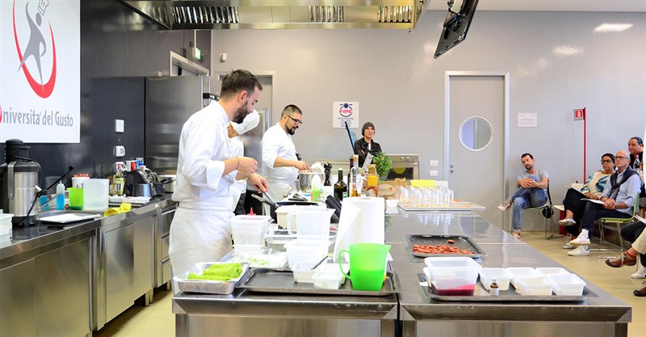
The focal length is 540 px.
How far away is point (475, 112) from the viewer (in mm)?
8664

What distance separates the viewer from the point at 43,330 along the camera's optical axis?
114 inches

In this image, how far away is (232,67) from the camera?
8.68 meters

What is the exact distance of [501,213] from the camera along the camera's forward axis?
866 centimetres

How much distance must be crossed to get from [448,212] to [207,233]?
1.84 metres

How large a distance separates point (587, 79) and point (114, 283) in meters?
7.69

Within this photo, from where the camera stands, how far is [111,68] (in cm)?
493

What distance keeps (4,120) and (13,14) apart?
0.68m

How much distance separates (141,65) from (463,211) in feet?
11.9

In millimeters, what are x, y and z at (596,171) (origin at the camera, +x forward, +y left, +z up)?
(8328, -4225, -50)

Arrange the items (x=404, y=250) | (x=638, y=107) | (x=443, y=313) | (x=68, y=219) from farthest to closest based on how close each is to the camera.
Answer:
(x=638, y=107), (x=68, y=219), (x=404, y=250), (x=443, y=313)

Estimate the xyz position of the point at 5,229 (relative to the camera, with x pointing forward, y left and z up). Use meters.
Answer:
(2.75, 1.62, -0.31)

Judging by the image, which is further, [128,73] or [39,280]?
[128,73]

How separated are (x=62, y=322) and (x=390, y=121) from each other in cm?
627

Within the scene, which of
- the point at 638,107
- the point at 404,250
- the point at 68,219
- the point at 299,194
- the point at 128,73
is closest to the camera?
the point at 404,250

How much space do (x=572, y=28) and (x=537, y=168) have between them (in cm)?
227

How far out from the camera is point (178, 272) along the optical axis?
301 centimetres

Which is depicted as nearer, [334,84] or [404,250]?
[404,250]

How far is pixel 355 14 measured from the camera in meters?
4.93

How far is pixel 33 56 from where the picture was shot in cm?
364

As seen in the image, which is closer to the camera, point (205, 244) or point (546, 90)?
point (205, 244)

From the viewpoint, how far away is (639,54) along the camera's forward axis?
846 cm

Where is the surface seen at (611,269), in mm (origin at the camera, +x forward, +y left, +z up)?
(6055, -3244, -1134)
